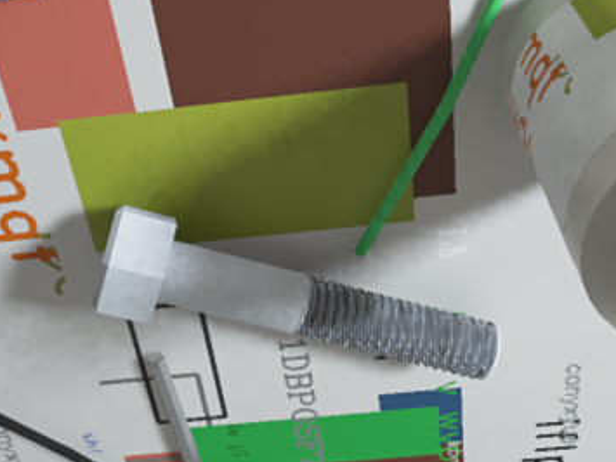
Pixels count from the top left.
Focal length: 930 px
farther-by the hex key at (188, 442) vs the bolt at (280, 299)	6 centimetres.
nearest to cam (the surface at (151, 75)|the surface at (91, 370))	The surface at (151, 75).
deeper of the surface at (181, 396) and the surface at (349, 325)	The surface at (181, 396).
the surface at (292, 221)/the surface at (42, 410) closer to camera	The surface at (292, 221).
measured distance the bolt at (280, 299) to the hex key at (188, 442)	9 centimetres.
